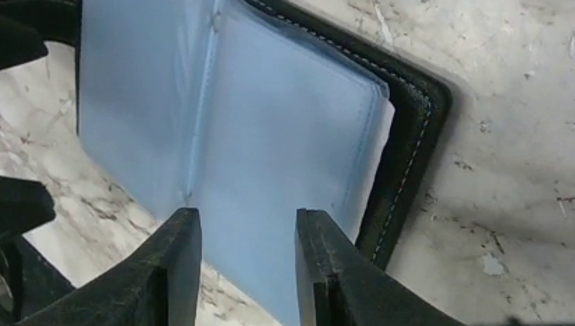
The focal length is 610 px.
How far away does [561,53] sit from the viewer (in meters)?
0.129

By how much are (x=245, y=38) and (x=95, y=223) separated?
161 mm

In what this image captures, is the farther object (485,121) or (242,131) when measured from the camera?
(242,131)

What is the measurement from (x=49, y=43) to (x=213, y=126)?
0.122 m

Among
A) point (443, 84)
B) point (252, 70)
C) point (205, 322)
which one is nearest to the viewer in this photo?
point (443, 84)

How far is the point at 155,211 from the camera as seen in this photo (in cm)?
23.7

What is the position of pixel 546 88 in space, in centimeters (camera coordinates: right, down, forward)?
(5.7, -1.6, 13.3)

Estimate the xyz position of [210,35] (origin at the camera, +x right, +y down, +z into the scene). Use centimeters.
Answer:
(-2.5, -4.1, 19.2)

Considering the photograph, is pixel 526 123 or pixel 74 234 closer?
pixel 526 123

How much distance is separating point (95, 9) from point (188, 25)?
0.172ft

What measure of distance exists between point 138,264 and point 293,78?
0.264ft

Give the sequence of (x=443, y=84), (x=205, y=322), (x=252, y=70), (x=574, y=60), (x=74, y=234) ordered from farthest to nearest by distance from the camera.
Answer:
1. (x=74, y=234)
2. (x=205, y=322)
3. (x=252, y=70)
4. (x=443, y=84)
5. (x=574, y=60)

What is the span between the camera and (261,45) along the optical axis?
174 millimetres

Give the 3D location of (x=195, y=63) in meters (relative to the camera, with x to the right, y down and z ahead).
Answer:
(-0.030, -0.033, 0.197)

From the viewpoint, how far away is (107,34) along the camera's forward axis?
0.733 feet

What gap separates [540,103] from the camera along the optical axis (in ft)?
0.443

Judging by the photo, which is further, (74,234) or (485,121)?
(74,234)

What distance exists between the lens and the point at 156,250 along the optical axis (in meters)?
0.112

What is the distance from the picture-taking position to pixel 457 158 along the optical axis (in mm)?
153

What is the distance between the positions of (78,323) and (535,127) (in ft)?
0.348

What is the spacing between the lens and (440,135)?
0.505ft

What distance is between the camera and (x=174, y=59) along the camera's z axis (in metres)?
0.201
